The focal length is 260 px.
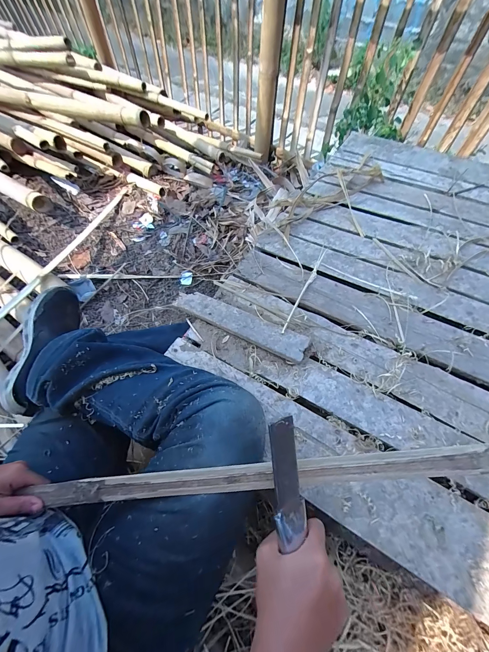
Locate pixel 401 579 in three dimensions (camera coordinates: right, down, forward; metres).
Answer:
(0.249, 0.403, 0.417)

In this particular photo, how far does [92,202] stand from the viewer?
123.5cm

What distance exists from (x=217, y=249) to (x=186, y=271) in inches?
6.56

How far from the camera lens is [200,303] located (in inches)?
22.22

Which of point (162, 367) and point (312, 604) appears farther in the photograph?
point (162, 367)

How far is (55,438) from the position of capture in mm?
458

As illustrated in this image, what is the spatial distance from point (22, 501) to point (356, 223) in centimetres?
84.4

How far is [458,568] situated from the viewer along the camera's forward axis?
13.27 inches

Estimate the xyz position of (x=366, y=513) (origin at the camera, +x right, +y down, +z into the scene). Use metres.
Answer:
(0.173, 0.265, 0.372)

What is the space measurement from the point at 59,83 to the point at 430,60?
1742 millimetres

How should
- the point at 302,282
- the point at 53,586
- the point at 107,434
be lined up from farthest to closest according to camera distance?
1. the point at 302,282
2. the point at 107,434
3. the point at 53,586

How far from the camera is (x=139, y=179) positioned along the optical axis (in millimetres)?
1277

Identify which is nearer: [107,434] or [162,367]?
[162,367]

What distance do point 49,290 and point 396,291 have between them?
1.149 m

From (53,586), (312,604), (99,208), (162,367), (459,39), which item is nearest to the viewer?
(312,604)

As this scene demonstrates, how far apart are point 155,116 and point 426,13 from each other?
41.65 inches

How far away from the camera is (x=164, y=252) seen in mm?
1107

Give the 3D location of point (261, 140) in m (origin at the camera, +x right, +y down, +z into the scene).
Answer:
(0.085, -0.942, 1.331)

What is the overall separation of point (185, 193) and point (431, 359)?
127.0cm

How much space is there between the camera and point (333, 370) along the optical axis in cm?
48.7

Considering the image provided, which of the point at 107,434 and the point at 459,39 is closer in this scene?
the point at 107,434

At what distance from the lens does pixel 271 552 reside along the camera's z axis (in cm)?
27.6

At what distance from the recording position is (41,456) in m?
0.445
